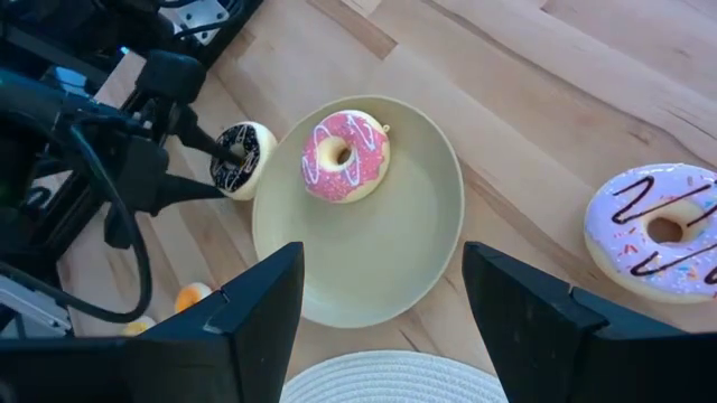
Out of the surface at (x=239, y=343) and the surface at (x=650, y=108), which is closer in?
The surface at (x=239, y=343).
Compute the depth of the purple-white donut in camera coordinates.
22.1 cm.
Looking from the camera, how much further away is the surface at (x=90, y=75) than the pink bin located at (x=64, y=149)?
Not in this picture.
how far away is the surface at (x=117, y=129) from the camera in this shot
28.7 cm.
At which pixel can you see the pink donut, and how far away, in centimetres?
(x=343, y=155), 32.6 cm
